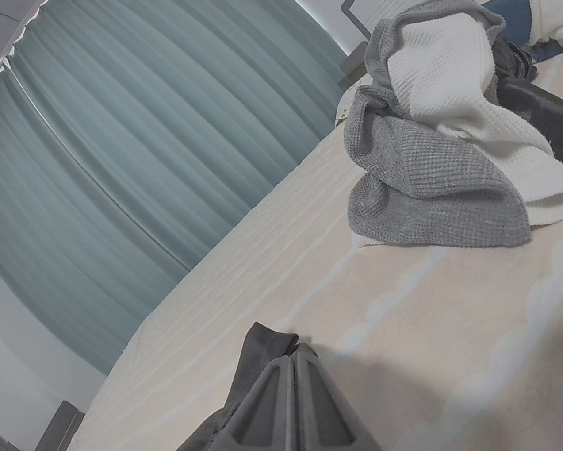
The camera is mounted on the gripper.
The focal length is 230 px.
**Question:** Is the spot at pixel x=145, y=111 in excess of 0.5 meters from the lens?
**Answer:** Yes.

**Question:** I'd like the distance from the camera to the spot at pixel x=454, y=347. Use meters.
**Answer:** 0.08 meters.

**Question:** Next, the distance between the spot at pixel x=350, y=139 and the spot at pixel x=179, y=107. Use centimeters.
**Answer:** 137 centimeters.

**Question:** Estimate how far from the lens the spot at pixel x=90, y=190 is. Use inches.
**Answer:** 50 inches.

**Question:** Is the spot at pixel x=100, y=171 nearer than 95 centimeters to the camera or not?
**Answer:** No.

